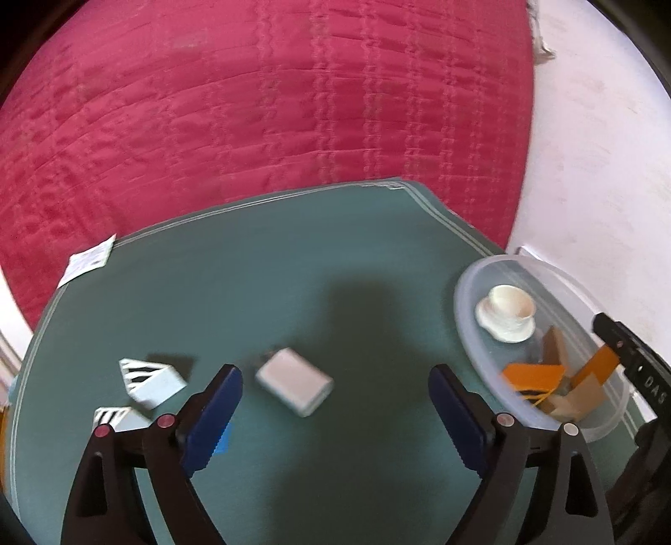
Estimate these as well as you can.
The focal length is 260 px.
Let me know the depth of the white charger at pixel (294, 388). ~162 mm
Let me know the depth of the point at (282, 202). ~432 mm
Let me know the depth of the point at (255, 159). ~425 mm
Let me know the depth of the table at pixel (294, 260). ~300 mm
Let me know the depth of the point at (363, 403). ~174 mm
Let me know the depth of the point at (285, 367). ~171 mm
